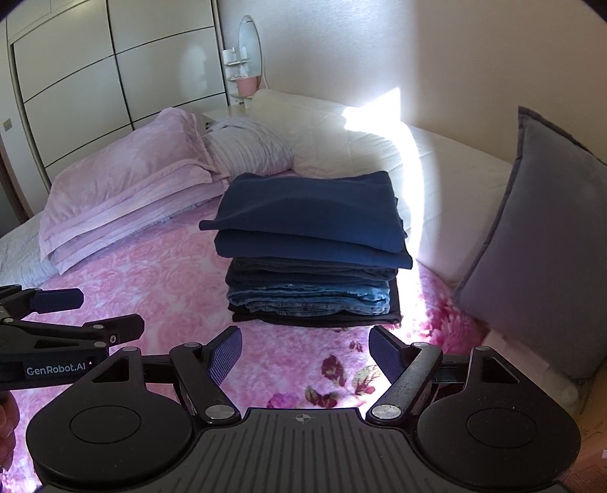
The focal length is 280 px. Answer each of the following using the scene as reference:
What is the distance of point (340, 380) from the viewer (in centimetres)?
46.8

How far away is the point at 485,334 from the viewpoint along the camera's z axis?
1.624 feet

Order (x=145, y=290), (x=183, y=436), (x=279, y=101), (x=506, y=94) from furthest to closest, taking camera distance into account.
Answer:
(x=279, y=101), (x=145, y=290), (x=506, y=94), (x=183, y=436)

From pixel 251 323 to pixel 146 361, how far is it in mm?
520

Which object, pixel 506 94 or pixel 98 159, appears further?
pixel 98 159

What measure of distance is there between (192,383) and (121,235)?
1.017 metres

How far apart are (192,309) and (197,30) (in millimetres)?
1915

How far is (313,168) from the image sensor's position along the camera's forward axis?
3.025 feet

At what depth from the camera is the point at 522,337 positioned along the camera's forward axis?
421 millimetres

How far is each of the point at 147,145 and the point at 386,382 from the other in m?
0.966

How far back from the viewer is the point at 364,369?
0.478m

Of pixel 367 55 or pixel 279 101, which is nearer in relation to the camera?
pixel 367 55

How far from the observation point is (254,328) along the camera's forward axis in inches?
22.75

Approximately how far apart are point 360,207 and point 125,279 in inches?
28.35

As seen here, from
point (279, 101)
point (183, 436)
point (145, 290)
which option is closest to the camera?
point (183, 436)

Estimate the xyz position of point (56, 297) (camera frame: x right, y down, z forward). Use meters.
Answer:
(-0.211, 0.029, 0.182)

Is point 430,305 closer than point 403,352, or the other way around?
point 403,352

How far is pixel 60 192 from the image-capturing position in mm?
693

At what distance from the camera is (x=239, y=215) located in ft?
1.486

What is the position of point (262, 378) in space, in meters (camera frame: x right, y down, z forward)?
(-0.065, 0.208, 0.493)

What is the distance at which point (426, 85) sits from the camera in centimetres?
63.0

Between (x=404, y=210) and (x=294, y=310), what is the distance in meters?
0.347

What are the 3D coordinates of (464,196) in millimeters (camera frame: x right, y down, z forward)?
(343, -140, 505)
